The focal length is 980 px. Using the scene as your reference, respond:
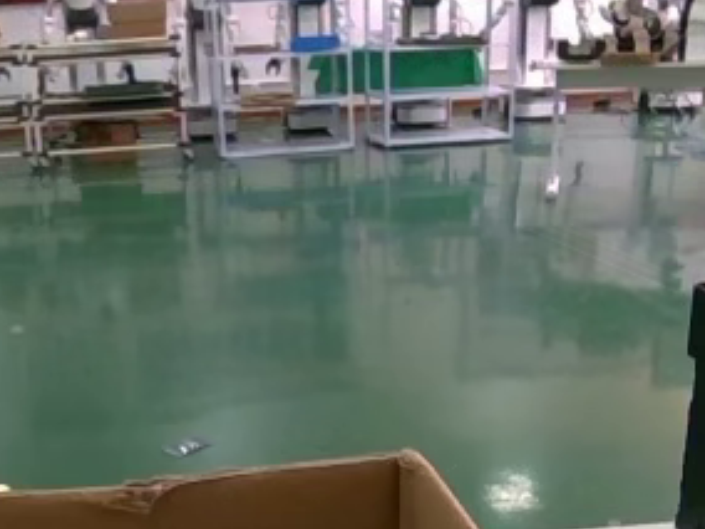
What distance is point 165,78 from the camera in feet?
20.046

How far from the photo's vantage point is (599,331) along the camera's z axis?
10.992ft

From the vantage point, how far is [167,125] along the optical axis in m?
6.225

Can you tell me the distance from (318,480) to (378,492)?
0.026 meters

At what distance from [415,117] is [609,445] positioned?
4.251 meters

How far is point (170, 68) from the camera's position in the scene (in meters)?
6.089

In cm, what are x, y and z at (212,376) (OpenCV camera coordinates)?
(-43.0, 34.1, 293.7)

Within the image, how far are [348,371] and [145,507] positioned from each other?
2.639 metres

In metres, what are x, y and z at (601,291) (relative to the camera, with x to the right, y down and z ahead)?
(0.889, 0.107, 3.730)

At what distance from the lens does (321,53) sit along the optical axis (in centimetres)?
603.6

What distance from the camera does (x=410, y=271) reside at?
3974 mm

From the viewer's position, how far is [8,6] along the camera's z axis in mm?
6149

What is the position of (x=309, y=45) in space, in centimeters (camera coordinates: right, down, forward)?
(-28.2, -131.0, 603.1)

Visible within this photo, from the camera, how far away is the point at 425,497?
0.370 metres

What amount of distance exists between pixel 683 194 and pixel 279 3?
2641mm

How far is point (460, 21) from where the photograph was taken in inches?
254.61

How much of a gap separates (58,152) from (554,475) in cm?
451.5

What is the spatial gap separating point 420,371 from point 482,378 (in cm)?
18.5
